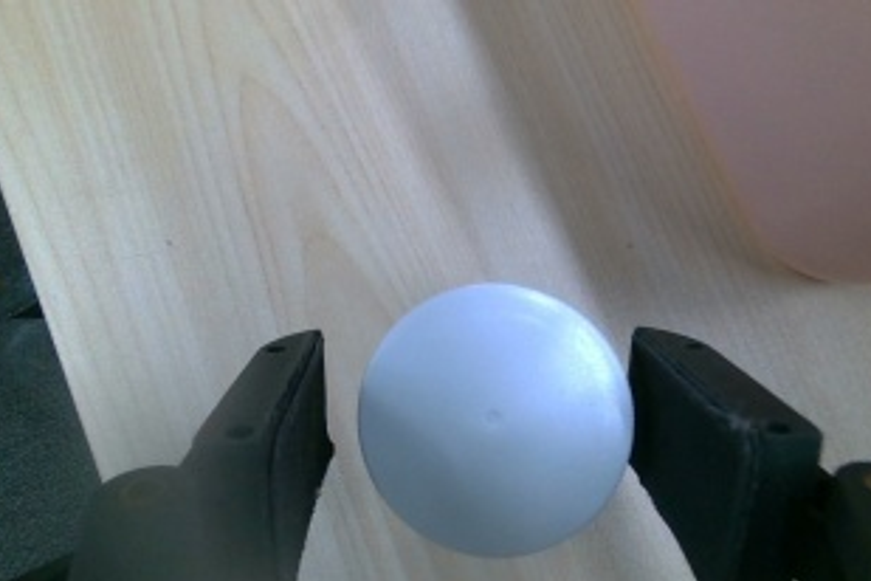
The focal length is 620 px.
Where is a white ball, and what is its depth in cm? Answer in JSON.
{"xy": [494, 387], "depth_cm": 8.3}
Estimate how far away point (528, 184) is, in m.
0.146
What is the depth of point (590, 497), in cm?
8.3
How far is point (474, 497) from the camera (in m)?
0.083
